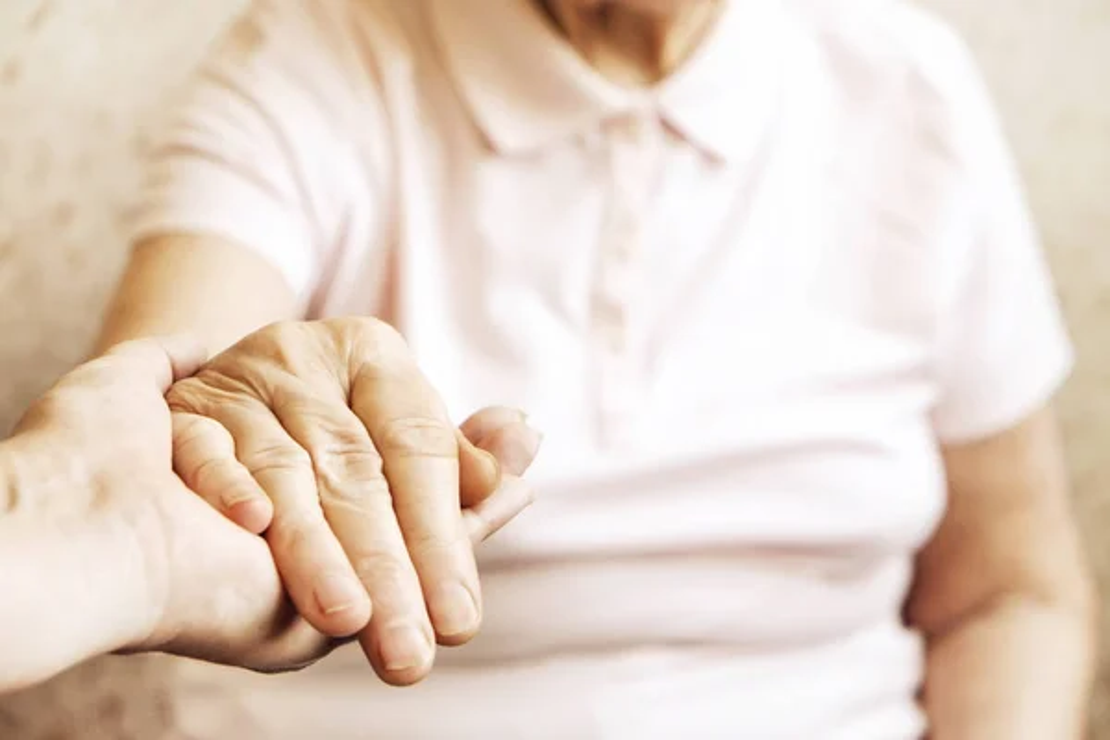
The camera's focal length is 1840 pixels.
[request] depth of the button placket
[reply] 93.1 cm
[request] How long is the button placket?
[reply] 16.5 cm
